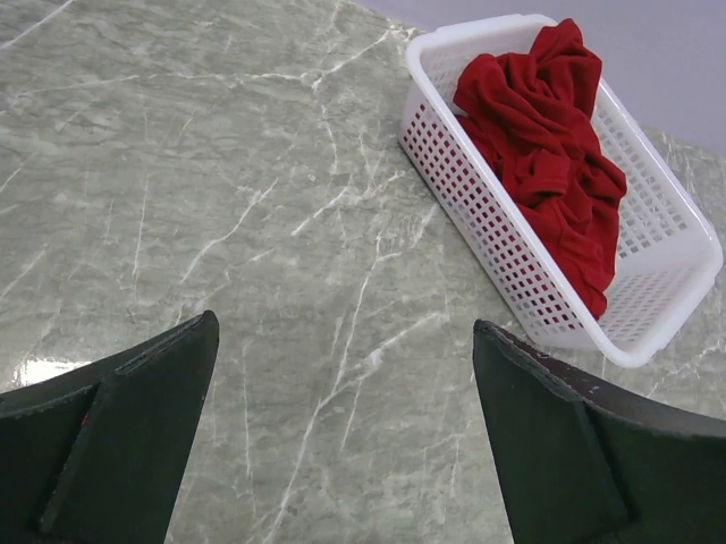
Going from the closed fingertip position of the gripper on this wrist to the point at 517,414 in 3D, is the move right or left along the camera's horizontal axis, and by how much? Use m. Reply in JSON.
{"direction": "right", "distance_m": 0.044}

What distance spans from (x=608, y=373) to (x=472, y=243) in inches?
8.63

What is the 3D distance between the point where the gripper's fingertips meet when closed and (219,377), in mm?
214

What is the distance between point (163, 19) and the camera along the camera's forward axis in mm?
424

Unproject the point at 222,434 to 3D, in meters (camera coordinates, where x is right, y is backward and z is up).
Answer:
(-0.099, -0.316, -0.114)

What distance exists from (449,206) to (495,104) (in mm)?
118

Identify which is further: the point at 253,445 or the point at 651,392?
the point at 651,392

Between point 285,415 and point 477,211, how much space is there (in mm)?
252

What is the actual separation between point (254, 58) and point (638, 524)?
0.49 metres

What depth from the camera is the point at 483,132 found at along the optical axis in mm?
490

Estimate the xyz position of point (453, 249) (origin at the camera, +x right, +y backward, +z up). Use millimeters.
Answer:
(96, -465, 26)

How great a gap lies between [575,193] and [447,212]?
0.447ft

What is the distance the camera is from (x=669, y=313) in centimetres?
40.7

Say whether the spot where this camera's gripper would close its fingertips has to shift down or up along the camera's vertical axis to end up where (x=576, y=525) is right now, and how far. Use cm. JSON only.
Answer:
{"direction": "down", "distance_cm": 2.7}

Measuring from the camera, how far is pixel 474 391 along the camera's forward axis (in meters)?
0.41

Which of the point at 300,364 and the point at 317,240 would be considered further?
the point at 317,240

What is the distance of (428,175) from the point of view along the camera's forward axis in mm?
465

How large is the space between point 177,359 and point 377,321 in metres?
0.29

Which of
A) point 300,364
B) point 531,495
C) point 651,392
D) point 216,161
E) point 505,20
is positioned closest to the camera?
point 531,495

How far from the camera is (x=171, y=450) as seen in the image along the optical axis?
115 millimetres

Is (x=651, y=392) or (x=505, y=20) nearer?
(x=505, y=20)

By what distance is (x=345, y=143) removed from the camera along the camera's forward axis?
0.46 meters

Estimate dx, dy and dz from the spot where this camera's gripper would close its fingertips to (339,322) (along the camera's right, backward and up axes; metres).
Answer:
(-0.013, -0.234, -0.023)

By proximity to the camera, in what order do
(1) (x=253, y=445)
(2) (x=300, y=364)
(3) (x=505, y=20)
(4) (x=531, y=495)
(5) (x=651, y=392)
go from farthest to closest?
1. (5) (x=651, y=392)
2. (3) (x=505, y=20)
3. (2) (x=300, y=364)
4. (1) (x=253, y=445)
5. (4) (x=531, y=495)

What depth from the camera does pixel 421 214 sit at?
465 millimetres

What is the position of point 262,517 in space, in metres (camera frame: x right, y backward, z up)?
(-0.069, -0.308, -0.170)

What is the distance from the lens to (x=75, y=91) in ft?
1.19
